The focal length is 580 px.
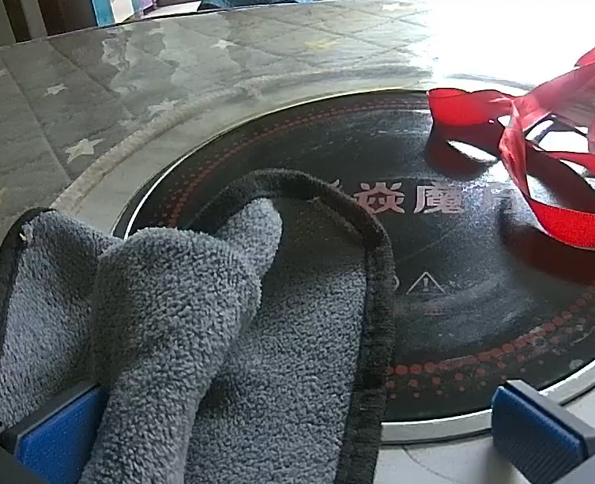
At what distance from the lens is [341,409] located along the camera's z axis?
0.488ft

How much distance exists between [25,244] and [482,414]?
0.148m

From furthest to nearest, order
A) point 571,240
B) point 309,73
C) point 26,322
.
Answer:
point 309,73 > point 571,240 > point 26,322

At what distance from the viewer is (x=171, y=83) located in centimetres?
36.3

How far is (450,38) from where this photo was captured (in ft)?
1.237

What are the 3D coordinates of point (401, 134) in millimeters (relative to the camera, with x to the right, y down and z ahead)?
(49, -51, 272)

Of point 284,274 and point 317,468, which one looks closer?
point 317,468

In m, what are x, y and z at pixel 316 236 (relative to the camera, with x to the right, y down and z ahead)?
(0.006, -0.002, 0.196)

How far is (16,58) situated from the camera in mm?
514

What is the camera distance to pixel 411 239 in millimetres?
206

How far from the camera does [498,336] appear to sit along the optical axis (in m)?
0.164

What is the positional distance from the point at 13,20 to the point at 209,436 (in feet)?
7.807

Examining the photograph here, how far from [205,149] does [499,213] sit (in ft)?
0.480

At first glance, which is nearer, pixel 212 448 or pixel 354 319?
pixel 212 448

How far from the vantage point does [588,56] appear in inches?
11.35

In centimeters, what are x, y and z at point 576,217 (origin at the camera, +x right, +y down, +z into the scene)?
(9.6, -0.8, 18.6)

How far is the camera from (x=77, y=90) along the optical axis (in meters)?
0.388

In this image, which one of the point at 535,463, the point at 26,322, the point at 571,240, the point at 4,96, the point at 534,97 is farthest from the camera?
the point at 4,96

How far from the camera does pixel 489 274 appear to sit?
0.186m

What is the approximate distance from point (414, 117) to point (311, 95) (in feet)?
0.212

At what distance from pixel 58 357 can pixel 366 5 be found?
1.326 feet

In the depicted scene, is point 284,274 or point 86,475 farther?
point 284,274

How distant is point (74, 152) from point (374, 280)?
0.196 metres
